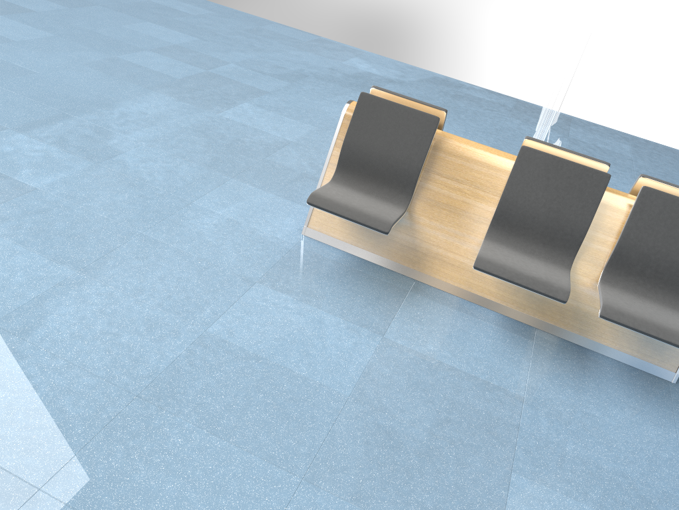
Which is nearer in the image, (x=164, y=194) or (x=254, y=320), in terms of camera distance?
(x=254, y=320)

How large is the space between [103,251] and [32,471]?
136 cm

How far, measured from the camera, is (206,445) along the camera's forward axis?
2.22 metres

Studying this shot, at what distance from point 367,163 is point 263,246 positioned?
78 centimetres

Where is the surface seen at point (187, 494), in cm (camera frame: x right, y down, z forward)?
(-52, 83, 203)

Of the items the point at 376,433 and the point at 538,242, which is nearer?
the point at 376,433

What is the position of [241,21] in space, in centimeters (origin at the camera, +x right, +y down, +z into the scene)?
(-139, -329, 831)

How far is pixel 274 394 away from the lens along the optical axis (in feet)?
8.21

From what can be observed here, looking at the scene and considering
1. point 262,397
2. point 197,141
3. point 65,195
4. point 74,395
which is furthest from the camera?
point 197,141

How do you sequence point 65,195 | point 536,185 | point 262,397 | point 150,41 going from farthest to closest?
point 150,41 → point 65,195 → point 536,185 → point 262,397

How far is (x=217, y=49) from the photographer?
6836 millimetres

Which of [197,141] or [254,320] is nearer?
[254,320]

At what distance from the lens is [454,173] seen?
3.39m

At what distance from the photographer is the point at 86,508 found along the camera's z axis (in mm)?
1912

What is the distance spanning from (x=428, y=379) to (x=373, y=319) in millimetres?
463

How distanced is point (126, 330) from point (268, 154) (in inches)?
90.9

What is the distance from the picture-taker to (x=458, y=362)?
2.95 m

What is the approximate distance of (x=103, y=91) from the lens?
4.97 meters

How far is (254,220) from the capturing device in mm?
3704

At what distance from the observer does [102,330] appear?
261 centimetres

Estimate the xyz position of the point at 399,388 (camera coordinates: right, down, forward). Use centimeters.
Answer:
(28, 61, 270)

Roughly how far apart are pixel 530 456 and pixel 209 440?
1.35m

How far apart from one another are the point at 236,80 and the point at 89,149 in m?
2.36
